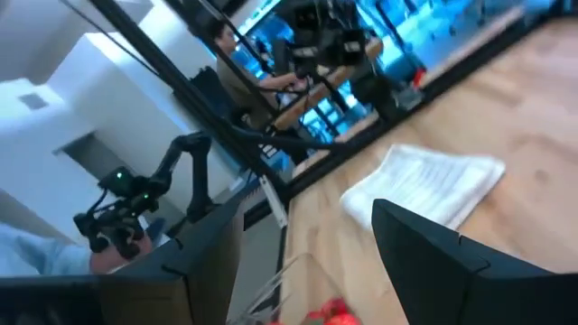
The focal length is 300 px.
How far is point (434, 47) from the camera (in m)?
3.135
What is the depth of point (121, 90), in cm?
374.2
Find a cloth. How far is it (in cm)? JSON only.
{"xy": [436, 183], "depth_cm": 44.4}
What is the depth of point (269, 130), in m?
1.962
